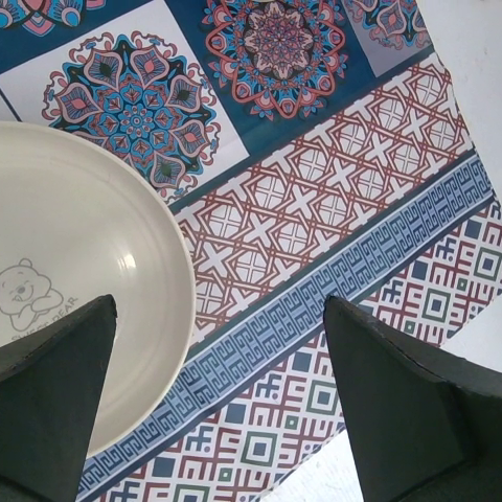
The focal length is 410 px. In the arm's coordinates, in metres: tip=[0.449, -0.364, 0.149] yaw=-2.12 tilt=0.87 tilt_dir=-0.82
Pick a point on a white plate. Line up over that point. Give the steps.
White plate: pixel (9, 214)
Where the gripper would land: (165, 274)
Error right in the picture ≈ -0.089 m
Error up in the picture ≈ 0.037 m
Picture right, in the arm's axes = (cos(yaw), sin(yaw)) = (cos(-2.12), sin(-2.12)) = (-0.522, -0.853)
Picture up, in the arm's axes = (-sin(yaw), cos(yaw)) = (0.853, -0.522)
Move = error right · picture right + error up · picture up = -0.089 · (-0.522, -0.853) + 0.037 · (0.853, -0.522) = (0.078, 0.057) m
Target = tip + move = (0.449, -0.364) + (0.078, 0.057) = (0.527, -0.307) m
Distance to move = √(0.078² + 0.057²) = 0.097 m
Lined up before moving (within 0.02 m)? 0.097 ≥ 0.02, so no
